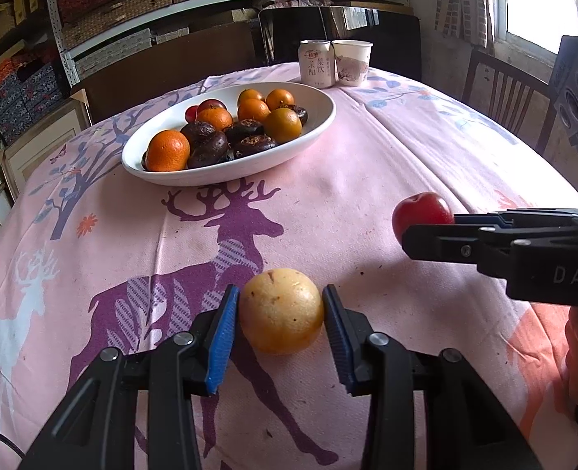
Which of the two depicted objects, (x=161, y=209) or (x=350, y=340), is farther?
(x=161, y=209)

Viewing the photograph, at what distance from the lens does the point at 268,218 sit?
191 mm

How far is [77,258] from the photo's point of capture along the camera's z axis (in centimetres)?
17.8

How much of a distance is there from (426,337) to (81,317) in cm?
23.8

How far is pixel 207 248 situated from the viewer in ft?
0.579

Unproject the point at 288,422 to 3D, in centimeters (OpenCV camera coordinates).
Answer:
(0.1, 9.2, 9.9)

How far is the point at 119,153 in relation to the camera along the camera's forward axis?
308 mm

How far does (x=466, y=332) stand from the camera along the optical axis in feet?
0.374

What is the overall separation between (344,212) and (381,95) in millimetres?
284

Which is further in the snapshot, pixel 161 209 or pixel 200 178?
pixel 161 209

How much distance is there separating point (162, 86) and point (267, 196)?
1077 mm

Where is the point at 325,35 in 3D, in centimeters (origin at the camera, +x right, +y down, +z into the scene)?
(38.2, -195.4, 189.3)

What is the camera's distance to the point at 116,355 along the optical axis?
6.1cm

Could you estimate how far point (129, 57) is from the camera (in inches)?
28.99

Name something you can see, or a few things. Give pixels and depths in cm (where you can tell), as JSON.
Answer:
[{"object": "shelves", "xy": [175, 9]}, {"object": "white bowl", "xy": [316, 123]}, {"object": "pink tablecloth", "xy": [345, 188], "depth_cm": 20.7}]

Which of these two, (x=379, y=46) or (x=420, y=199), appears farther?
(x=379, y=46)

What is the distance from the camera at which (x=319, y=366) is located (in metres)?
0.118

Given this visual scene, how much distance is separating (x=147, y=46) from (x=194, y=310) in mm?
1248
